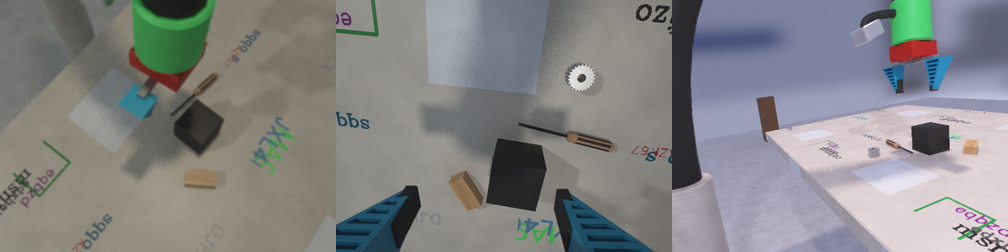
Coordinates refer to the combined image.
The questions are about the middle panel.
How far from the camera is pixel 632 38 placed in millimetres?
192

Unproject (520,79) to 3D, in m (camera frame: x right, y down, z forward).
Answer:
(0.017, -0.047, 0.213)

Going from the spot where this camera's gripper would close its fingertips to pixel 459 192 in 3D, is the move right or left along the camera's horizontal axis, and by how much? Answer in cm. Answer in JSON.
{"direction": "left", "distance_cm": 4.5}

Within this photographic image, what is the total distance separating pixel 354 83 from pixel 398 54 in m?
0.06

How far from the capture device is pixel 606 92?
0.21 meters

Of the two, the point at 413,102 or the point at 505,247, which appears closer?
the point at 413,102

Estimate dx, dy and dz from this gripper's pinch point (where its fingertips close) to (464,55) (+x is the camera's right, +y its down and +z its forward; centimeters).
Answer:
(-3.0, -11.0, 9.4)

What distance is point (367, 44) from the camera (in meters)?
0.21

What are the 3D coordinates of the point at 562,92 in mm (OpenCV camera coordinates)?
(60, -34, 215)

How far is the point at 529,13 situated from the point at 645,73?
126mm

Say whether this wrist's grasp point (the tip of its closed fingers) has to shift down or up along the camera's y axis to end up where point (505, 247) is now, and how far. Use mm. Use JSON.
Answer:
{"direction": "down", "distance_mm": 134}

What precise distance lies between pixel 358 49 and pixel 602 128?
26.9 centimetres

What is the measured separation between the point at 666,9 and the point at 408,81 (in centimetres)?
25.2

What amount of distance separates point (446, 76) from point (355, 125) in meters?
0.13

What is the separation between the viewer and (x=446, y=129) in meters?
0.24

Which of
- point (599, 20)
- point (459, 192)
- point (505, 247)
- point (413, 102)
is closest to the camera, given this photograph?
point (599, 20)

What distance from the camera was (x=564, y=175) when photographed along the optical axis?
9.84 inches

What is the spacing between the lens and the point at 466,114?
0.759ft

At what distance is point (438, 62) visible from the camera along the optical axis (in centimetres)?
21.3

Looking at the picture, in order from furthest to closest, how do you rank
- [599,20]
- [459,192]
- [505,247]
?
[505,247] → [459,192] → [599,20]

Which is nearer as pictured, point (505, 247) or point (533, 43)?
point (533, 43)

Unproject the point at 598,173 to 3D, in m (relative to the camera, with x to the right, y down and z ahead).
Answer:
(0.111, 0.056, 0.246)

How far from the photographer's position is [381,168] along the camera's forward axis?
266 millimetres

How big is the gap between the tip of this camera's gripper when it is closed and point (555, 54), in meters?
0.15

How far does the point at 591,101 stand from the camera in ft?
0.71

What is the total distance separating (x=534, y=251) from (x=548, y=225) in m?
0.05
